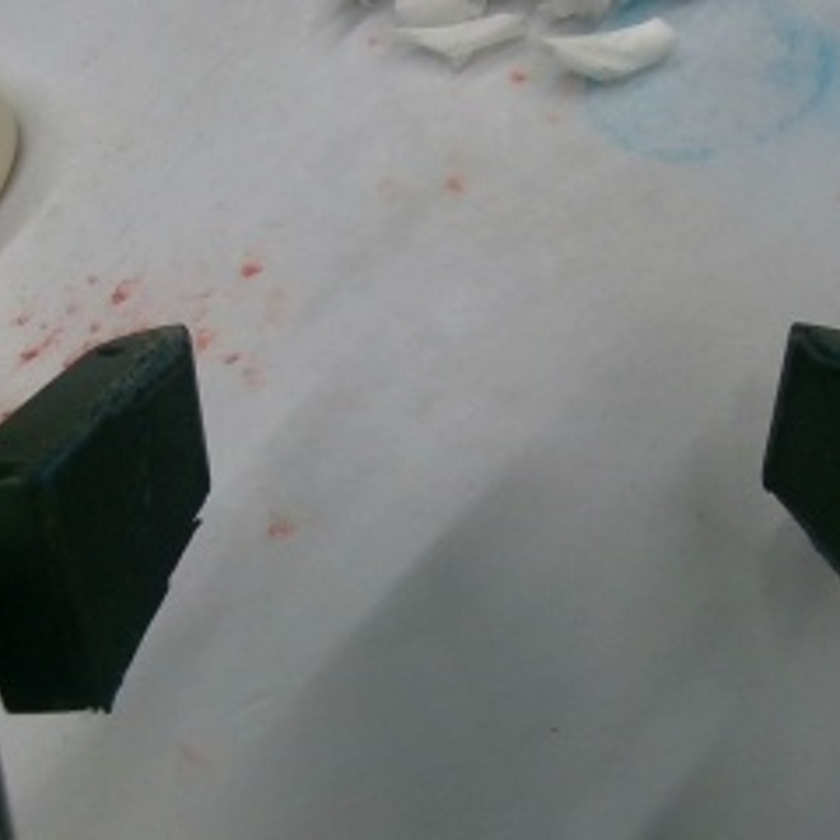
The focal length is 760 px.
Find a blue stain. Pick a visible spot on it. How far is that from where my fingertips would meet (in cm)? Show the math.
Where the fingertips would meet: at (481, 387), depth: about 10.8 cm
Blue stain: at (750, 75), depth: about 14.2 cm
Ahead = object depth - fingertip depth = 14.2 - 10.8 = 3.4 cm
Right of the fingertips: about 5.2 cm
Down from the fingertips: about -6.0 cm
Straight-line distance = sqrt(ahead^2 + right^2 + down^2) = sqrt(3.4^2 + 5.2^2 + (-6.0)^2) = 8.6 cm
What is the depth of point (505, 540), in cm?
11.8
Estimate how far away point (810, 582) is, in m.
0.103
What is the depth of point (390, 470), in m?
0.129
